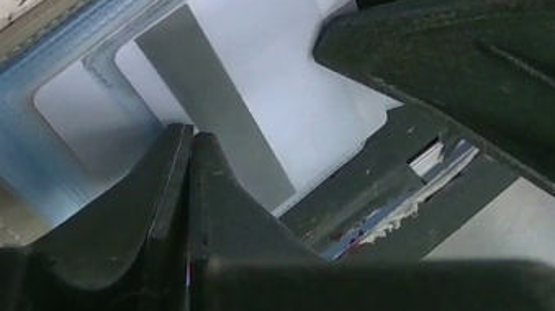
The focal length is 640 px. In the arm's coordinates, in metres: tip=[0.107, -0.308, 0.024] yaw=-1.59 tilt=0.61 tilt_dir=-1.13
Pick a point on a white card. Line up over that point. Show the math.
White card: pixel (259, 51)
Where the gripper would land: (158, 115)
Offset right in the image ≈ 0.023 m
Offset up in the image ≈ 0.016 m
Image right, in the arm's axes = (cos(yaw), sin(yaw)) = (cos(-1.59), sin(-1.59)) = (-0.019, -1.000)
Image up, in the arm's axes = (-sin(yaw), cos(yaw)) = (1.000, -0.019)
Move = offset right · image right + offset up · image up = 0.023 · (-0.019, -1.000) + 0.016 · (1.000, -0.019) = (0.016, -0.023) m
New position = tip + move = (0.107, -0.308) + (0.016, -0.023) = (0.123, -0.331) m
Distance to move = √(0.016² + (-0.023)²) = 0.028 m
Lined up before moving (within 0.02 m)? 0.028 ≥ 0.02, so no
